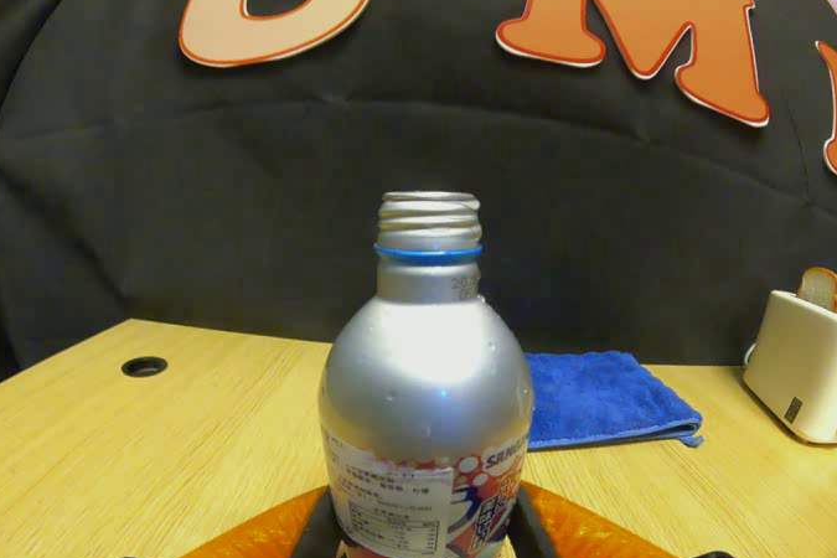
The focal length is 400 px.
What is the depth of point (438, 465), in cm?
8.7
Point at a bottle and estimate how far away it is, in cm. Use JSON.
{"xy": [424, 398], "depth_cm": 8.5}
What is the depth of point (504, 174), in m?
0.449
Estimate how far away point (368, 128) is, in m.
0.432
